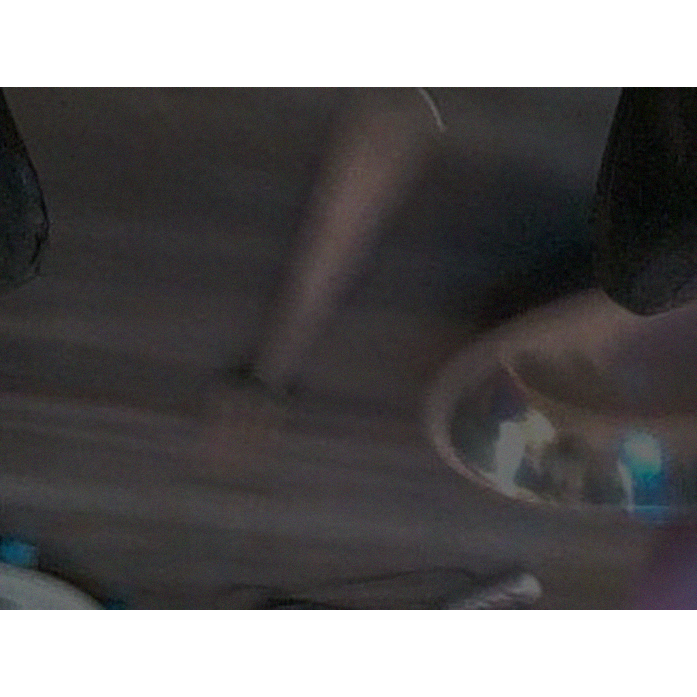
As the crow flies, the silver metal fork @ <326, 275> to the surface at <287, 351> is 4.0 centimeters.
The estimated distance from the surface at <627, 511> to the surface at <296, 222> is 13.8 centimeters.
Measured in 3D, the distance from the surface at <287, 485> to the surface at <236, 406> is 7.1 centimeters.
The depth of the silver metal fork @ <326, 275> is 20.7 centimeters.
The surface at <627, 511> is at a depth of 25.6 centimeters.
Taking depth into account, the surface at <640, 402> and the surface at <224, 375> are 11.9 centimeters apart.
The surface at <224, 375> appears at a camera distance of 25.5 centimeters.
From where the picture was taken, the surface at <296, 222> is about 19.2 centimeters away.
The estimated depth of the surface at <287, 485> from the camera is 33.3 centimeters.
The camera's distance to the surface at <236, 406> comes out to 27.2 centimeters.
